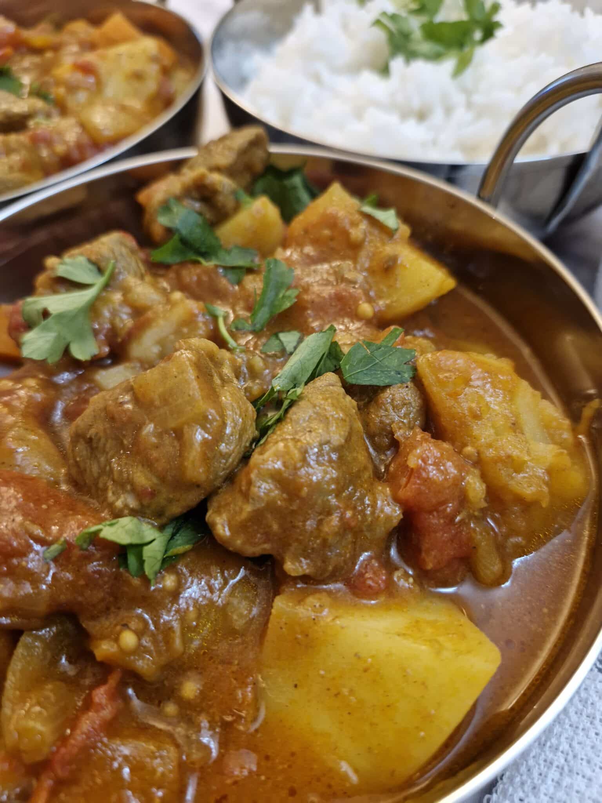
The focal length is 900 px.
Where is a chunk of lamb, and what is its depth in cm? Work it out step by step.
Pixel: (308, 491)
Edge pixels: (274, 555), (352, 399)
Size in pixels = √((352 − 274)² + (555 − 399)²) = 174 px
True size ≈ 2.9 cm
Depth = focal length × true size / size in pixels = 900 × 2.9 / 174 = 15.0 cm
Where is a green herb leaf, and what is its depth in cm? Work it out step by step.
Pixel: (140, 542)
Edge pixels: (45, 550), (205, 537)
Size in pixels = √((205 − 45)² + (550 − 537)²) = 161 px
True size ≈ 2.7 cm
Depth = focal length × true size / size in pixels = 900 × 2.7 / 161 = 15.1 cm
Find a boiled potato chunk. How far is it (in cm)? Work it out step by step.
Pixel: (372, 681)
Edge pixels: (262, 681), (490, 676)
Size in pixels = √((490 − 262)² + (681 − 676)²) = 228 px
True size ≈ 3.7 cm
Depth = focal length × true size / size in pixels = 900 × 3.7 / 228 = 14.6 cm
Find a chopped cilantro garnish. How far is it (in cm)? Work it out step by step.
Pixel: (199, 242)
Edge pixels: (156, 218), (256, 267)
Size in pixels = √((256 − 156)² + (267 − 218)²) = 111 px
True size ≈ 2.6 cm
Depth = focal length × true size / size in pixels = 900 × 2.6 / 111 = 21.1 cm
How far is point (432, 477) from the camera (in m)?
0.157
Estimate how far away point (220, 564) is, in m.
0.159
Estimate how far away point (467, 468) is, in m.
0.160
